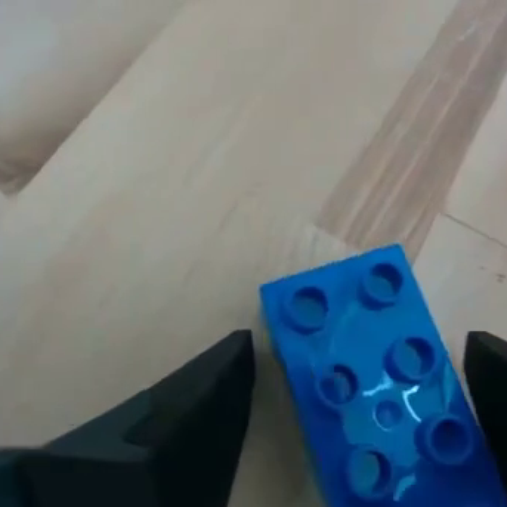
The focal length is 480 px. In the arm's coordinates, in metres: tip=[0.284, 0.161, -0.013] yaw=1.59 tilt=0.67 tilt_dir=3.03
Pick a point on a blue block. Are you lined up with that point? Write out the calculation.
Blue block: pixel (383, 383)
Spot straight below the gripper: (359, 350)
Error right in the picture: about 0.000 m
Error up in the picture: about -0.009 m
Picture right, in the arm's axes = (cos(yaw), sin(yaw)) = (cos(1.59), sin(1.59)) = (-0.019, 1.000)
Picture up, in the arm's axes = (-sin(yaw), cos(yaw)) = (-1.000, -0.019)
Move = error right * picture right + error up * picture up = 0.000 * (-0.019, 1.000) + (-0.009) * (-1.000, -0.019) = (0.009, 0.000) m
Goal = tip + move = (0.284, 0.161) + (0.009, 0.000) = (0.293, 0.161) m
Length of the move = sqrt(0.009^2 + 0.000^2) = 0.009 m
Lined up (within 0.02 m)? 0.009 < 0.02, so yes
